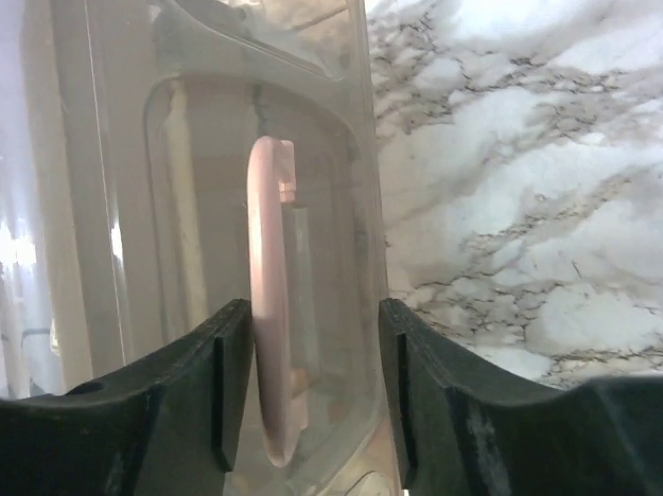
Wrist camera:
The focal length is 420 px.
In this image, the depth of point (415, 138) is roughly 35 centimetres.
Point (592, 37) and point (503, 71) are 6 centimetres apart.
Point (592, 37) is at a depth of 25 centimetres.
From the lens, point (534, 222) is about 28 centimetres away.
The distance from the camera to point (503, 71) comes out to 29 centimetres.
The direct distance between point (534, 222) and point (494, 215) works out to 3 centimetres.
The 3D distance between point (425, 124) and point (179, 344) comes to 30 centimetres.
